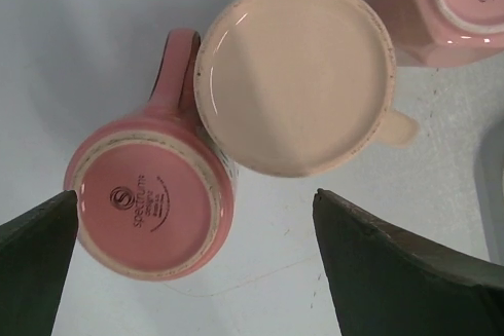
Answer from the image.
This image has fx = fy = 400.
Looking from the camera, where would a wedge on the mug at (295, 69) stop it from drifting sideways into the handle at (172, 97), right or left?
a) left
b) right
a)
Should I advise someone starting from the mug at (295, 69) to search to the right in the image for the handle at (172, 97)?
a) no
b) yes
a)
